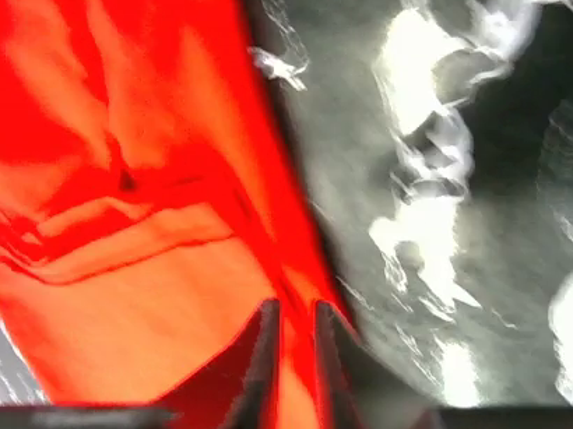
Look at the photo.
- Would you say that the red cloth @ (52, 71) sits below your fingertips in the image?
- no
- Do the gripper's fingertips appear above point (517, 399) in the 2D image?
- yes
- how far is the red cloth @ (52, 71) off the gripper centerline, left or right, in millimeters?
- 82 mm left
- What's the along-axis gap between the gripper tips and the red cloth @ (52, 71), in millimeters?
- around 81 mm
